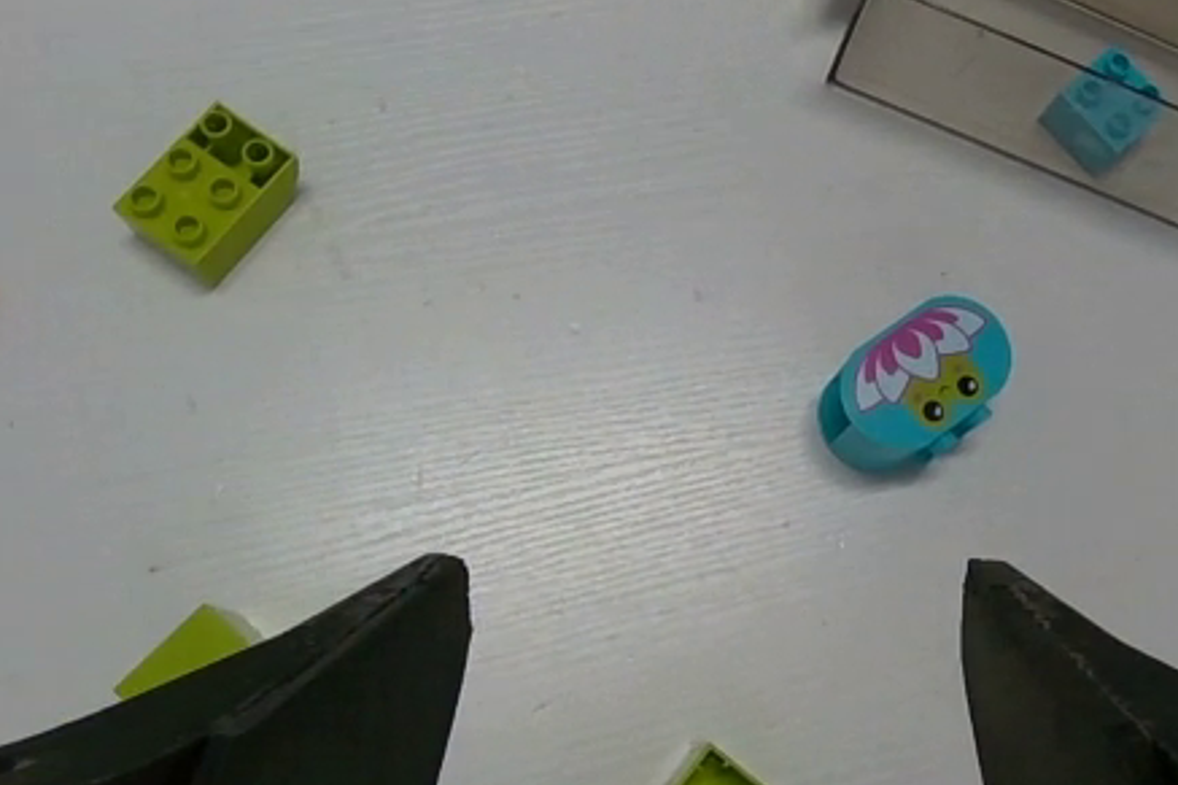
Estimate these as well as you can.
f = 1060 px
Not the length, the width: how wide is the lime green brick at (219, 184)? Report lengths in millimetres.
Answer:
47mm
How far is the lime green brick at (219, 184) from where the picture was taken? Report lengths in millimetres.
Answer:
326mm
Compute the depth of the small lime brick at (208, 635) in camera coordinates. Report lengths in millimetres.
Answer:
287mm
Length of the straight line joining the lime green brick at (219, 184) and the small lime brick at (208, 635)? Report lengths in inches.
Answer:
5.5in
